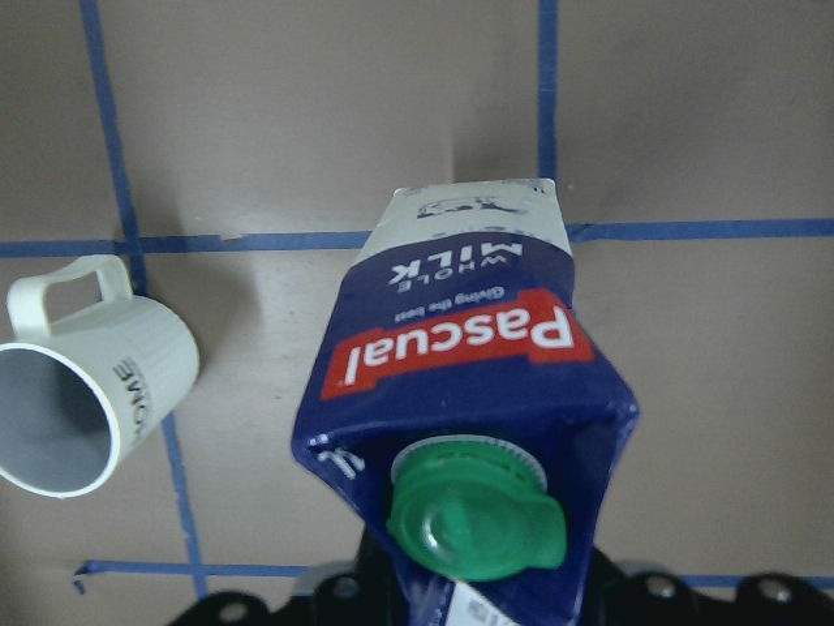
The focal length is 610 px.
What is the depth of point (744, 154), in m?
0.319
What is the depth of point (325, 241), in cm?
35.2
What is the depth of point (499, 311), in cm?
13.6
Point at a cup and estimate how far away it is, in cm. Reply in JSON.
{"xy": [94, 377], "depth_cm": 28.6}
